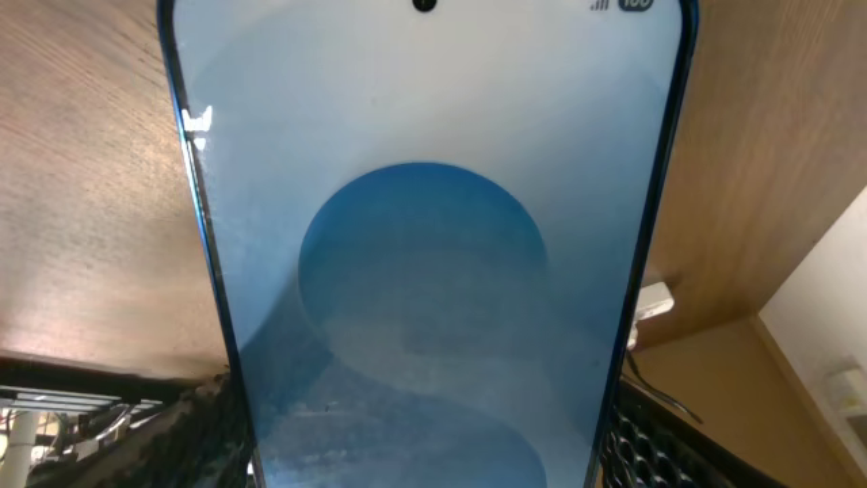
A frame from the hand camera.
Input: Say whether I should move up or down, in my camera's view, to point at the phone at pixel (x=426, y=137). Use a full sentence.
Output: In the wrist camera frame, the gripper points at the phone by going up.
